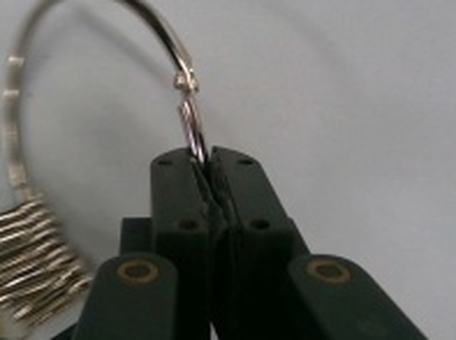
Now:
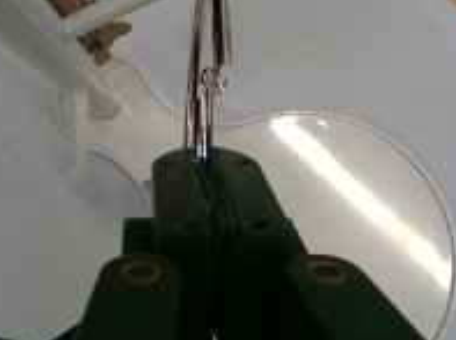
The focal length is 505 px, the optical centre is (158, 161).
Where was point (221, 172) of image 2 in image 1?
on the gripper
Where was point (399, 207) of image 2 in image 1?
out of view
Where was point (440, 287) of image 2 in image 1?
out of view
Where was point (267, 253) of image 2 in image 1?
on the gripper
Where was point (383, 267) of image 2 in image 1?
out of view
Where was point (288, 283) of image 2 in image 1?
on the gripper
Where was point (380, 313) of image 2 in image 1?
on the gripper
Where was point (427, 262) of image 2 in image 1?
out of view
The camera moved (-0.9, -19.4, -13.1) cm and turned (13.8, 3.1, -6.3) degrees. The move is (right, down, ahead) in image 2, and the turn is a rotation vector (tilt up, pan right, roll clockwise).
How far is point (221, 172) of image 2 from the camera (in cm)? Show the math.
Same point in image 1: it moves with the camera, so can't triangulate
Depth ≈ 11.1 cm
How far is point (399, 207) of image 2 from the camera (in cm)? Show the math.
Same point in image 1: out of view, so can't triangulate
Depth ≈ 28.5 cm
